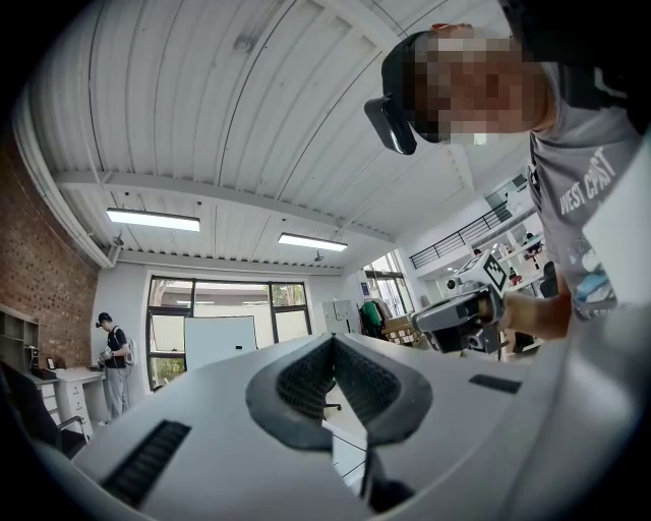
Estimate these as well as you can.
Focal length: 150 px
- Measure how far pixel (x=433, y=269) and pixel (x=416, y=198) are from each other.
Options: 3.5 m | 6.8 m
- 6.8 m
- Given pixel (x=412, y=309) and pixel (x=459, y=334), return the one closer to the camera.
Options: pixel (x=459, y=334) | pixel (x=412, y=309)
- pixel (x=459, y=334)
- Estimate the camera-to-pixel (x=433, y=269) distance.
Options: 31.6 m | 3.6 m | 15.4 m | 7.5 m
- 7.5 m
